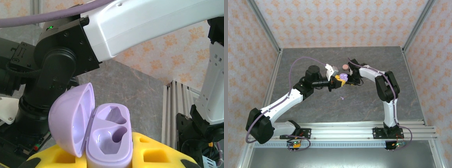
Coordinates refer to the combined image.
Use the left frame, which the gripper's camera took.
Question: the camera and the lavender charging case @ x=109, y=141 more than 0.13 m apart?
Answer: no

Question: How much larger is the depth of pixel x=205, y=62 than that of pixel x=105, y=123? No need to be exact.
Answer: Around 0.56 m, I think.

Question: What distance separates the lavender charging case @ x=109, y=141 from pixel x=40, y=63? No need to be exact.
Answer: I'd say 0.13 m.

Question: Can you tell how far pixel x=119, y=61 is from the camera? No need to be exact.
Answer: That's 0.69 m.

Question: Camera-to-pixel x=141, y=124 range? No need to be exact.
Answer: Depth: 0.46 m.

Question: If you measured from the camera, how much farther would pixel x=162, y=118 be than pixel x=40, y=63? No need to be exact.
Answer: Just about 0.34 m.

